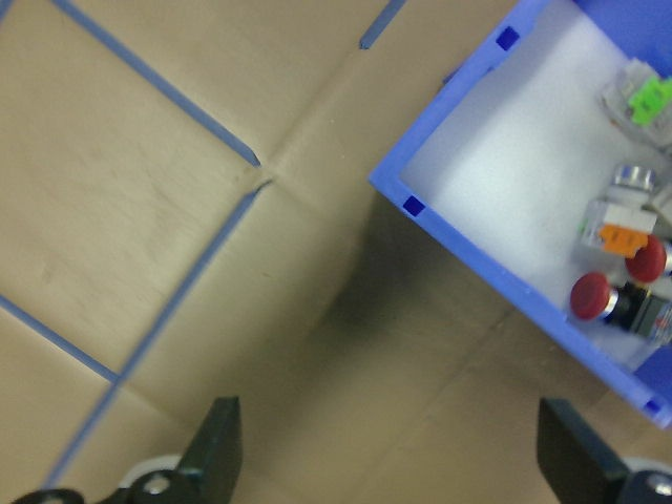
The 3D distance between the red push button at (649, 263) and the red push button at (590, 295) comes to 4.5 centimeters.
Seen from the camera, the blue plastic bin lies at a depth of 37.9 centimeters.
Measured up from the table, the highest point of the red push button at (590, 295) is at 6.5 centimeters.
